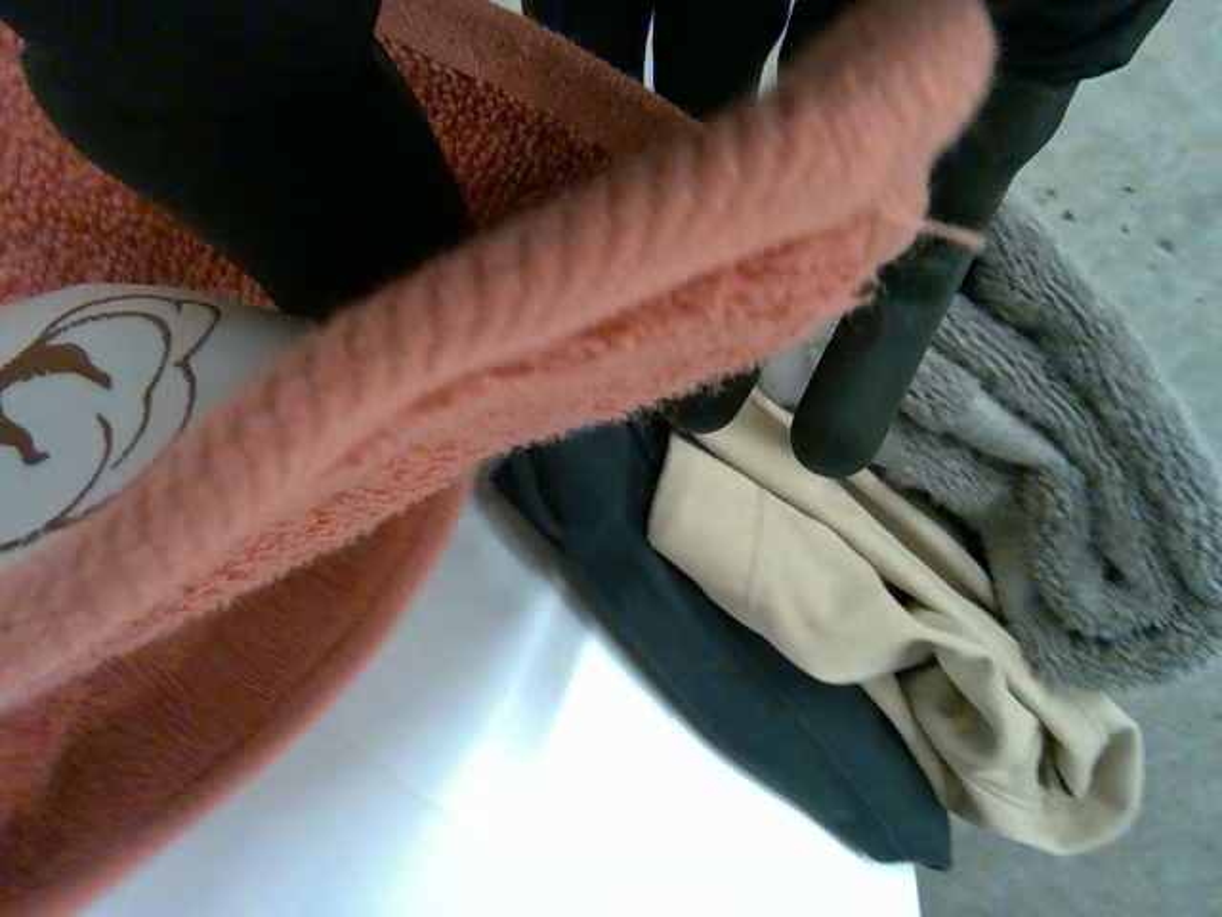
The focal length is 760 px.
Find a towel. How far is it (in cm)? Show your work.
Pixel: (1041, 428)
Opposite edges: (979, 537), (1167, 389)
Size in pixels = √((1167 − 979)² + (537 − 389)²) = 239 px
True size ≈ 7.1 cm
Distance from the camera = focal length × true size / size in pixels = 760 × 7.1 / 239 = 22.6 cm
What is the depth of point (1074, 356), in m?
0.20
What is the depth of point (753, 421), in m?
0.24
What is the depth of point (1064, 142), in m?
0.54
